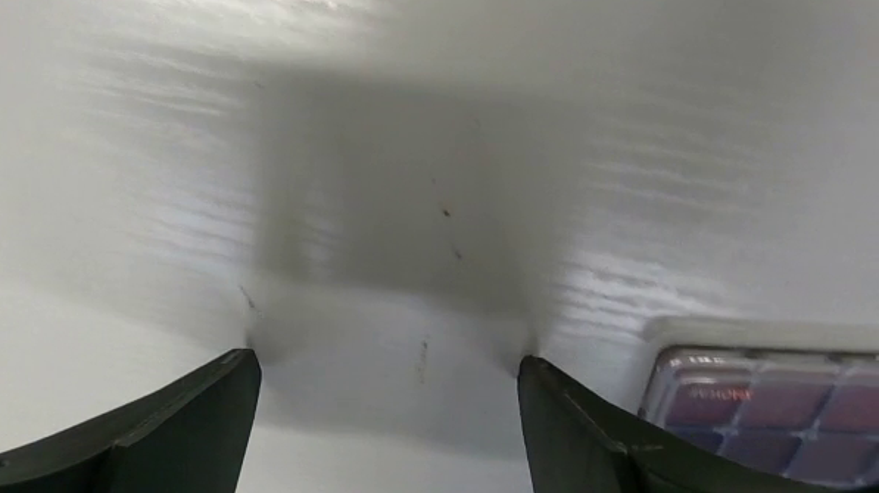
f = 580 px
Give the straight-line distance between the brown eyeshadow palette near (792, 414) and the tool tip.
0.106 metres

